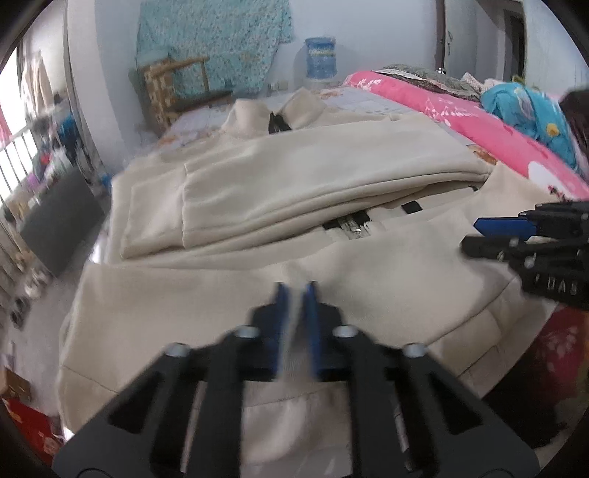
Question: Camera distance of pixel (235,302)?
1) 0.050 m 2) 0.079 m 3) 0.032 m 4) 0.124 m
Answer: 4

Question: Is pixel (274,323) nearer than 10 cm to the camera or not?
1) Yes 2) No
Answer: 1

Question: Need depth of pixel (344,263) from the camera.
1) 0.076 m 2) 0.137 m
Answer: 2

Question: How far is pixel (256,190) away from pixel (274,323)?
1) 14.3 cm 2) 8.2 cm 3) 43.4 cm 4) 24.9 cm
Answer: 1

